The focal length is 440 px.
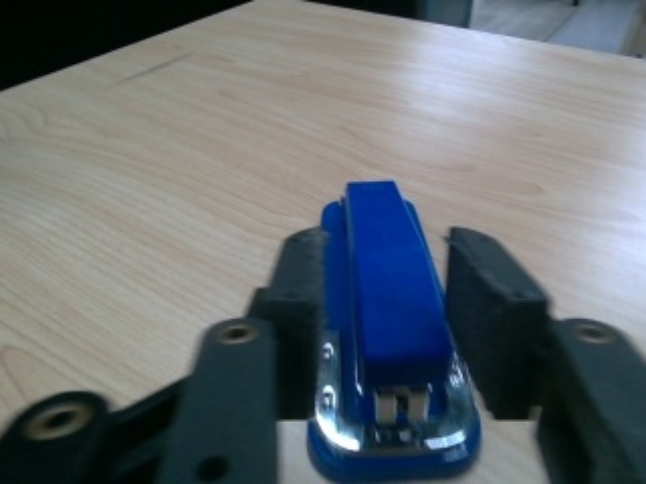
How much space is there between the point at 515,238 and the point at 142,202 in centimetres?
20.6

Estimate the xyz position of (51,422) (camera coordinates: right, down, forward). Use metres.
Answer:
(-0.033, 0.022, 0.056)

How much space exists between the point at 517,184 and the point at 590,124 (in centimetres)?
10.1

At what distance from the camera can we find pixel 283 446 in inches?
5.90

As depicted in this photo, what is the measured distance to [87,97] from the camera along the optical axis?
367 mm

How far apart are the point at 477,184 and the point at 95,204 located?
0.220 metres

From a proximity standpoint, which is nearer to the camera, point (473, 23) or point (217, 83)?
point (217, 83)

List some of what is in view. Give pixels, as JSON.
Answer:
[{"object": "stapler", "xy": [384, 293]}]

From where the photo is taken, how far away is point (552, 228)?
220mm

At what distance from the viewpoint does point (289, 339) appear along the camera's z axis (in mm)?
73

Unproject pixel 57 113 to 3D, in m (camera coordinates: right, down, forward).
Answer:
(-0.202, -0.098, 0.347)

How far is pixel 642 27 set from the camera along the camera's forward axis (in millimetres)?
1157

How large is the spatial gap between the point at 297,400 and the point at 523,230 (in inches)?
7.23

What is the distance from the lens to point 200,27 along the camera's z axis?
19.25 inches

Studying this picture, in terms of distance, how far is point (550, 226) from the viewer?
221 mm

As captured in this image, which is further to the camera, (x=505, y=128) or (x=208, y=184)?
(x=505, y=128)

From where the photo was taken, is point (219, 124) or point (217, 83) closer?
point (219, 124)

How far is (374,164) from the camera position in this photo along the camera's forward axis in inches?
10.74
